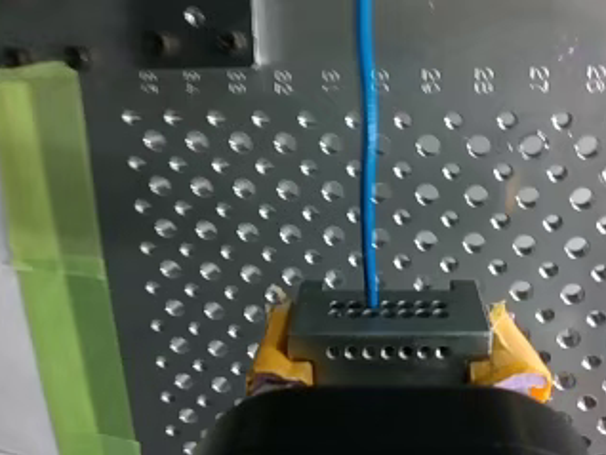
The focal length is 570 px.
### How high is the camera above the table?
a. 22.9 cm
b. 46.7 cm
a

